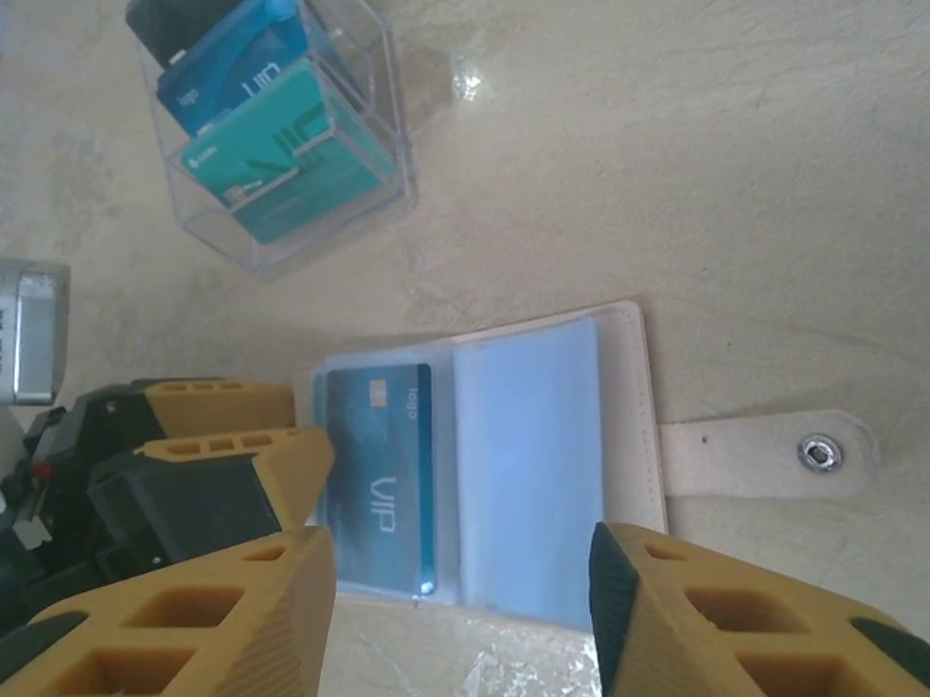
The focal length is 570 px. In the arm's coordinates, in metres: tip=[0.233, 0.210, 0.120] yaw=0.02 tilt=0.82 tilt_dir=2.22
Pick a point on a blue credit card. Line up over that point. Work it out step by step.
Blue credit card: at (378, 479)
Where the gripper would land: (647, 499)
Offset right in the picture ≈ -0.103 m
Offset up in the picture ≈ 0.004 m
Picture right, in the arm's axes = (cos(yaw), sin(yaw)) = (cos(0.02), sin(0.02)) = (1.000, 0.020)
Picture up, in the arm's axes = (-sin(yaw), cos(yaw)) = (-0.020, 1.000)
Move = offset right · picture right + offset up · picture up = -0.103 · (1.000, 0.020) + 0.004 · (-0.020, 1.000) = (-0.103, 0.002) m
New position = tip + move = (0.233, 0.210) + (-0.103, 0.002) = (0.130, 0.212) m
Distance to move = √((-0.103)² + 0.002²) = 0.103 m
Lined up already (within 0.02 m)? 0.103 ≥ 0.02, so no
